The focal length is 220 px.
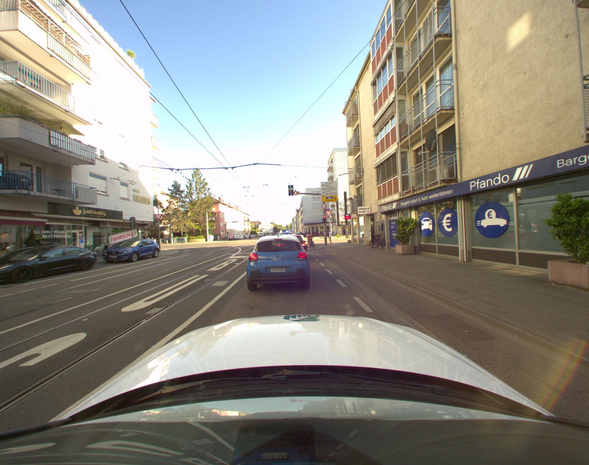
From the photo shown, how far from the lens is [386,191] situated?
1326 centimetres

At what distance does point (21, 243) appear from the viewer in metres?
12.9

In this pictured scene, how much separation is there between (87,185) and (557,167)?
2449 cm

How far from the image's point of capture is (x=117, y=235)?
68.9 feet

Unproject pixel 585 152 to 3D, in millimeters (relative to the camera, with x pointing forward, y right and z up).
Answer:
(4492, 5835, 1583)

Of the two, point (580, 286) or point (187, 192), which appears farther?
point (187, 192)

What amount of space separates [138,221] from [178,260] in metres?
11.3

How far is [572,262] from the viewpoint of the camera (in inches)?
176

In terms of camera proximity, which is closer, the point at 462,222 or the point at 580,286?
the point at 580,286

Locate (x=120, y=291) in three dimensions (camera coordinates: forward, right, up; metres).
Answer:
(6.29, -5.09, -1.70)

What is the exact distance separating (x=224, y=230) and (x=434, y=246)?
2805 inches

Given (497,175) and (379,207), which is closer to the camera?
(497,175)

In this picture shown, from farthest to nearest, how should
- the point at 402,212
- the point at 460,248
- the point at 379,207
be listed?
the point at 379,207, the point at 402,212, the point at 460,248

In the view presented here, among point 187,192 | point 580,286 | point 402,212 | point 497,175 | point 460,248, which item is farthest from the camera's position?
point 187,192

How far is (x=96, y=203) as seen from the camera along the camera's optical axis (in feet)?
50.5

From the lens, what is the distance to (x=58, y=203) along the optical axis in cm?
1432

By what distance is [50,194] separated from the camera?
14722 millimetres

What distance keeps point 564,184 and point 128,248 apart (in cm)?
2207

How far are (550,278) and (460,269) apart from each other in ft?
6.97

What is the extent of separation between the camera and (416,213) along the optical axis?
37.4ft

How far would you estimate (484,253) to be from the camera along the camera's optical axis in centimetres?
754

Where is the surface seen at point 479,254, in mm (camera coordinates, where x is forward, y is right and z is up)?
(7749, 6367, -807)

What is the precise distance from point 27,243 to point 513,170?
2247 centimetres
